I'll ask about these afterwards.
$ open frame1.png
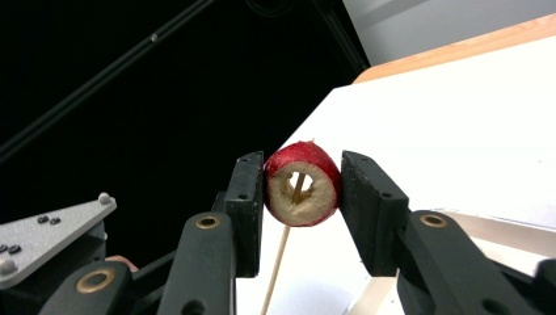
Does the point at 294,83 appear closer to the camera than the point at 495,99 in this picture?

Nope.

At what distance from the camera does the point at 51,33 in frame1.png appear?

101.2 centimetres.

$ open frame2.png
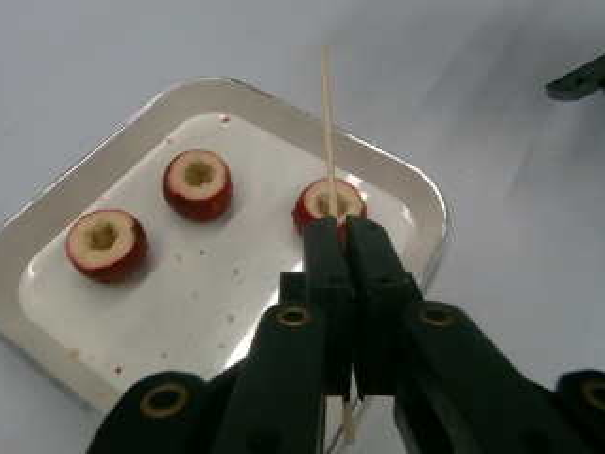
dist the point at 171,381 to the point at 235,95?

17.8 centimetres.

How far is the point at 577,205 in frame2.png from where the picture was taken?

20.3 centimetres.

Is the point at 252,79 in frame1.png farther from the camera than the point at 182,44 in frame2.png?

Yep.

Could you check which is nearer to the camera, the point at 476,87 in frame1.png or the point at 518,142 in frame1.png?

The point at 518,142 in frame1.png.

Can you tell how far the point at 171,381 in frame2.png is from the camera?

6.0 centimetres.

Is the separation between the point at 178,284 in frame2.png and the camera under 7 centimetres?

Nope.

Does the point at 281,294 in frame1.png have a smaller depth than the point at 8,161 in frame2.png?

Nope.

